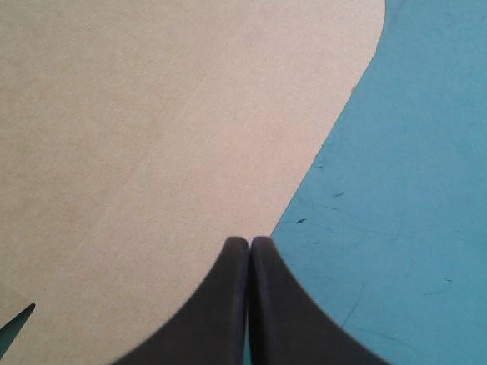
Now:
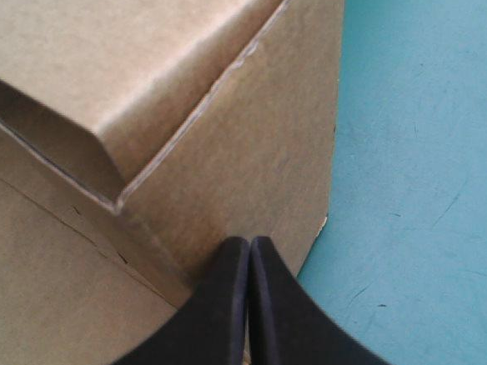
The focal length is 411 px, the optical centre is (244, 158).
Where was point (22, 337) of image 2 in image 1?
out of view
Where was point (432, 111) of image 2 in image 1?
out of view
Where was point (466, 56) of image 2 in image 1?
out of view
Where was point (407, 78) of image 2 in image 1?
out of view
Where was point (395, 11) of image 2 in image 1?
out of view
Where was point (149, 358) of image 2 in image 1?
on the gripper
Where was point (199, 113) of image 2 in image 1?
out of view
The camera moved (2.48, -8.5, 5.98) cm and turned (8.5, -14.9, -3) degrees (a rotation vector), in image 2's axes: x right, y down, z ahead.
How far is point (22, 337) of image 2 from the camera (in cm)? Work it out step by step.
Match in image 1: out of view, so can't triangulate
Estimated depth ≈ 26.2 cm
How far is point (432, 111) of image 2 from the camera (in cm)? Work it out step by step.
Match in image 1: out of view, so can't triangulate
Estimated depth ≈ 28.8 cm
